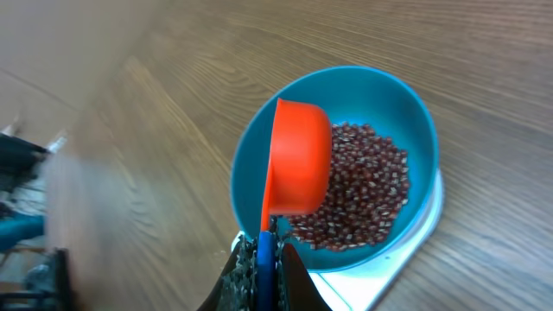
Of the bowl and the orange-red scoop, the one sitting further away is the bowl.
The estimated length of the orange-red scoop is 57 millimeters.
